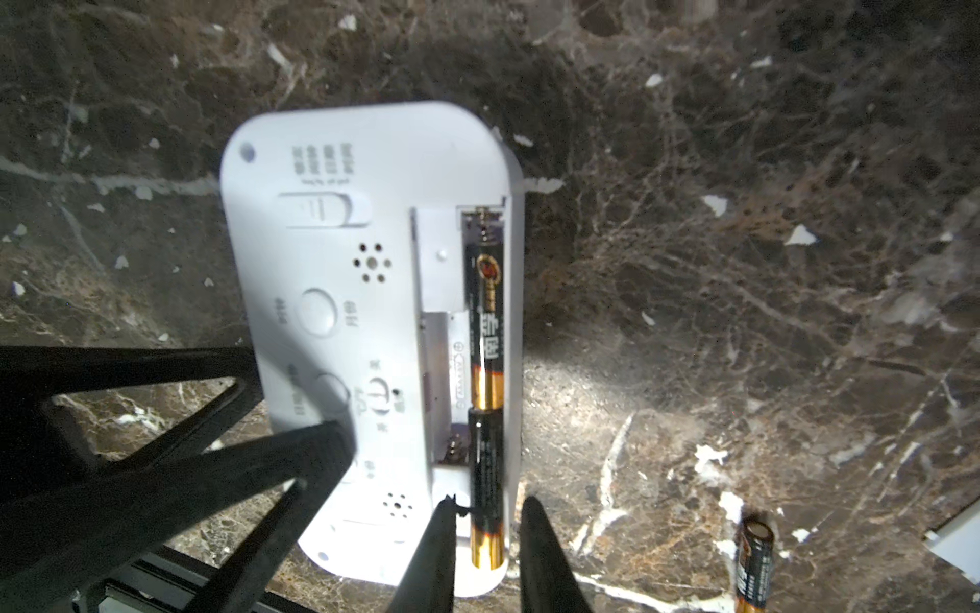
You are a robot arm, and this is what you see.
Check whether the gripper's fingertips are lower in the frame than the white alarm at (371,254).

Yes.

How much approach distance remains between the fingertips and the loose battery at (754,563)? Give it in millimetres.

Close to 18 millimetres.

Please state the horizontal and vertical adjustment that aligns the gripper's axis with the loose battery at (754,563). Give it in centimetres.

Aligning the claw with the loose battery at (754,563) in the gripper's frame takes 10.4 centimetres to the right and 5.2 centimetres down.

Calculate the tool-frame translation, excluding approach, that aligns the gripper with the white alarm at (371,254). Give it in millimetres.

In the gripper's own frame, pointing the fingers straight at the white alarm at (371,254) calls for a shift of 29 millimetres to the left and 62 millimetres up.

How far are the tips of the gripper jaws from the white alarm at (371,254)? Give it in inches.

Estimated at 2.8 inches.

